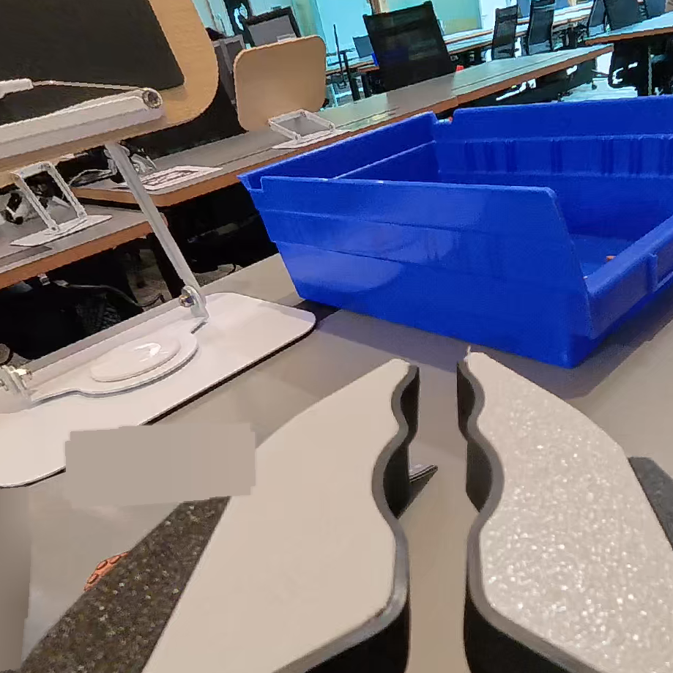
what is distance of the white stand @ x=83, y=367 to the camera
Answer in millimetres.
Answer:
469 millimetres
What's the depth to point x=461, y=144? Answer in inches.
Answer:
21.6 inches
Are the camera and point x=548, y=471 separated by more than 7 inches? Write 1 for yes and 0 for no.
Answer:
0
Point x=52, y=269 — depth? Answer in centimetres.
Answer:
155.2 centimetres
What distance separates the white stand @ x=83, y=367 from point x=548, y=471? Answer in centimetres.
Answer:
43.6 centimetres
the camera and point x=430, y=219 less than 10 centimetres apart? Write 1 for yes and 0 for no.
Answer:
0
